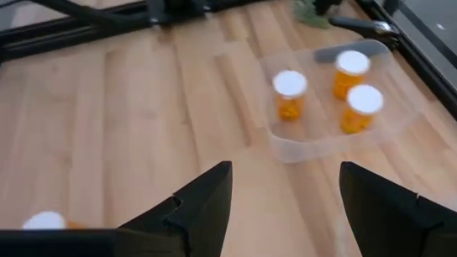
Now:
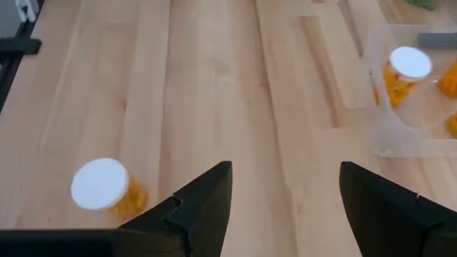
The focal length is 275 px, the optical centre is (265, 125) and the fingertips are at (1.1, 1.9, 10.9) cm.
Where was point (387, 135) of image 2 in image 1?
[281, 146]
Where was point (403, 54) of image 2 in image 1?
[284, 77]
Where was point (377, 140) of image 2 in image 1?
[279, 151]
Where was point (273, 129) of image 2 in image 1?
[196, 160]
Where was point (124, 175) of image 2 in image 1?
[62, 222]
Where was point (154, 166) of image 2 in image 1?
[98, 210]
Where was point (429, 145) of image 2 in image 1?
[326, 145]
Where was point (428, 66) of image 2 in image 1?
[305, 84]
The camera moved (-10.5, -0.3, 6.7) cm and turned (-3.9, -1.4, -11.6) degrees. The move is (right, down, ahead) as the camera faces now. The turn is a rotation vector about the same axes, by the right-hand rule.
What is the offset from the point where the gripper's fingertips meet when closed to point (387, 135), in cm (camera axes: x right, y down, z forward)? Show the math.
Same point in image 1: (281, 146)
Lens distortion: small
With the camera's turn undone = (281, 146) rotated by (3.9, 1.4, 11.6) degrees = (285, 131)
Disparity in x = 285 - 387 = -102 px
Pixels from centre = 285 - 265 = 20 px
Depth = (focal length * move right - pixels from centre * move ahead) / disparity = (275 * (-10.5) - 20 * 6.7) / (-102) = (-2887.5 - 134) / (-102) = -3021.5 / (-102) = 29.6 cm
Right of the camera: about 13.3 cm
Down from the camera: about 1.1 cm
Offset = (right, down, depth) - fingertips = (13.3, 1.1, 29.6) - (1.1, 1.9, 10.9) = (12.2, -0.8, 18.7) cm
Between the fingers? no
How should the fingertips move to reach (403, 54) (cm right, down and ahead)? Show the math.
Same point in image 1: (284, 77)
Lens distortion: small
With the camera's turn undone = (284, 77) rotated by (3.9, 1.4, 11.6) degrees = (302, 63)
Disparity in x = 302 - 403 = -101 px
Pixels from centre = 302 - 265 = 37 px
Depth = (focal length * move right - pixels from centre * move ahead) / disparity = (275 * (-10.5) - 37 * 6.7) / (-101) = (-2887.5 - 247.9) / (-101) = -3135.4 / (-101) = 31.0 cm
Right of the camera: about 15.7 cm
Down from the camera: about -8.2 cm
Offset = (right, down, depth) - fingertips = (15.7, -8.2, 31.0) - (1.1, 1.9, 10.9) = (14.6, -10.1, 20.1) cm
Between the fingers? no
